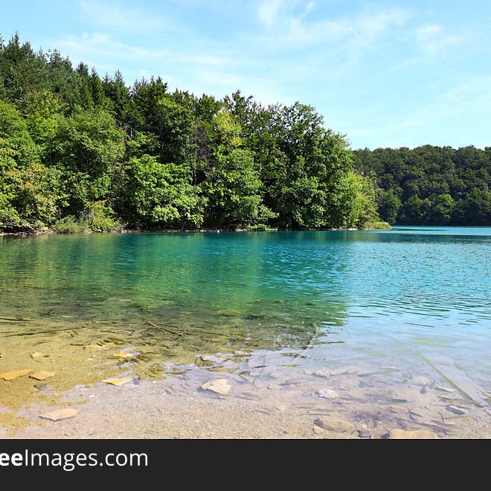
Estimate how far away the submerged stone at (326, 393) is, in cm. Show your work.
Edges: (316, 393), (338, 394)
Actual span ≈ 24.4 cm
Span in pixels = √((338 − 316)² + (394 − 393)²) = 22 px
Focal length ≈ 410 px
Depth = focal length × actual span / span in pixels = 410 × 24.4 / 22 = 454.7 cm
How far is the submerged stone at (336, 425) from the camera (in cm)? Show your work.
Edges: (313, 420), (354, 429)
Actual span ≈ 39.5 cm
Span in pixels = √((354 − 313)² + (429 − 420)²) = 42 px
Depth = focal length × actual span / span in pixels = 410 × 39.5 / 42 = 385.6 cm
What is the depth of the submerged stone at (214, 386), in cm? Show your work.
Edges: (202, 383), (229, 392)
Actual span ≈ 33.5 cm
Span in pixels = √((229 − 202)² + (392 − 383)²) = 28 px
Depth = focal length × actual span / span in pixels = 410 × 33.5 / 28 = 490.5 cm
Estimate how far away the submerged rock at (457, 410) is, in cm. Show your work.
Edges: (445, 407), (466, 413)
Actual span ≈ 23.3 cm
Span in pixels = √((466 − 445)² + (413 − 407)²) = 22 px
Depth = focal length × actual span / span in pixels = 410 × 23.3 / 22 = 434.2 cm
